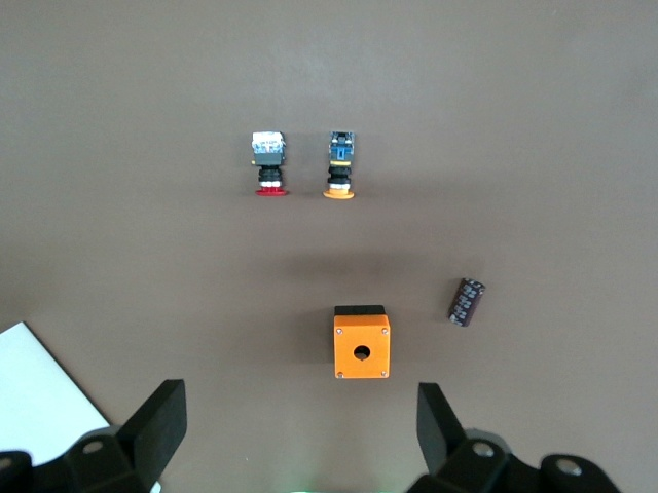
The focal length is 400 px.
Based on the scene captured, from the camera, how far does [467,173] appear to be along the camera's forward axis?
51.2cm

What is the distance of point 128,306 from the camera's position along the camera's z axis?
573mm

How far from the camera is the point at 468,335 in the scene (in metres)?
0.583

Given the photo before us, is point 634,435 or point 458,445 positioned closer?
point 458,445

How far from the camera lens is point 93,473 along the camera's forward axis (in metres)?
0.099

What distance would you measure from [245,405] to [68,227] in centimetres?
36.4

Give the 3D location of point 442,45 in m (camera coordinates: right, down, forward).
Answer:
(0.131, -0.240, 0.468)

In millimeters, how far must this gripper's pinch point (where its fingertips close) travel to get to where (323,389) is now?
476

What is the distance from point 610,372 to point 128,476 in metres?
0.708

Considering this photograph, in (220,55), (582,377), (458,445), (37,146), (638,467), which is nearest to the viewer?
(458,445)

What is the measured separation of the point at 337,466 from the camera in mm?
657

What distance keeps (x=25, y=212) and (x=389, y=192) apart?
1.606 feet

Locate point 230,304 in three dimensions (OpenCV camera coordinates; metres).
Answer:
(-0.145, 0.081, 0.571)

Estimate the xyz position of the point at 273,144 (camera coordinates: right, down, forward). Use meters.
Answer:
(-0.069, -0.125, 0.478)

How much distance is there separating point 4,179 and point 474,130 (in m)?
0.612

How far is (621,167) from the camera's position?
50.9cm

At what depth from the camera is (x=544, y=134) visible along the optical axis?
49.7 centimetres

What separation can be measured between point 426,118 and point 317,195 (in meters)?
0.167

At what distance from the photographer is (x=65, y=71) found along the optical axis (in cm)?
47.9

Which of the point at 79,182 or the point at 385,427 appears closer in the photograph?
the point at 79,182

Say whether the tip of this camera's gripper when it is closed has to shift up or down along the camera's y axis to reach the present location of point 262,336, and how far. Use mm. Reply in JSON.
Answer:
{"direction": "down", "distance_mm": 70}

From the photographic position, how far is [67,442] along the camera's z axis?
1.801ft

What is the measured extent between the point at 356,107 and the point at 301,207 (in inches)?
5.69

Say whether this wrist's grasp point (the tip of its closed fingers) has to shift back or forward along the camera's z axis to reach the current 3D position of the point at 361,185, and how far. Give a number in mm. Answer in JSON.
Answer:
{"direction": "forward", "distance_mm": 355}

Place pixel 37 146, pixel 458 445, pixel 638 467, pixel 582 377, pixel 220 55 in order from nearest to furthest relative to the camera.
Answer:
pixel 458 445, pixel 220 55, pixel 37 146, pixel 582 377, pixel 638 467

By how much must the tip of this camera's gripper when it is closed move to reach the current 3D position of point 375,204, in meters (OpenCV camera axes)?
(0.069, -0.117, 0.362)
